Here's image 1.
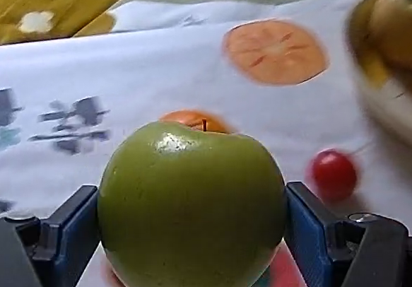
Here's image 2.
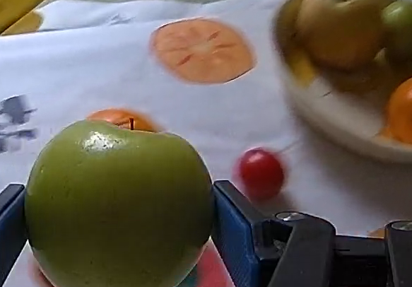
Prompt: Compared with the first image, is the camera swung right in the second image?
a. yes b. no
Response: a

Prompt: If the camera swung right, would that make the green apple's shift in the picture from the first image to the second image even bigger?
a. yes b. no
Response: a

